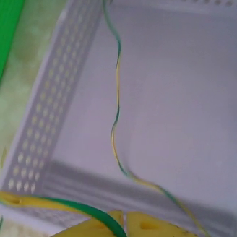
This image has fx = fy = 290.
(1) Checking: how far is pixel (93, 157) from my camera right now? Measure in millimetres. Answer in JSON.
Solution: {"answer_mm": 364}
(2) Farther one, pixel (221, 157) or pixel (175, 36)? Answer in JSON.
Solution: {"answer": "pixel (175, 36)"}
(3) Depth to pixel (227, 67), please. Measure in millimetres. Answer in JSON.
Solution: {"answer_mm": 365}
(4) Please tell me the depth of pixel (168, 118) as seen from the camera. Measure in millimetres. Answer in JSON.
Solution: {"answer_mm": 360}
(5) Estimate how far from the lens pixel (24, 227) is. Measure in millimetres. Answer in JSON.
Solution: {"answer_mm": 356}
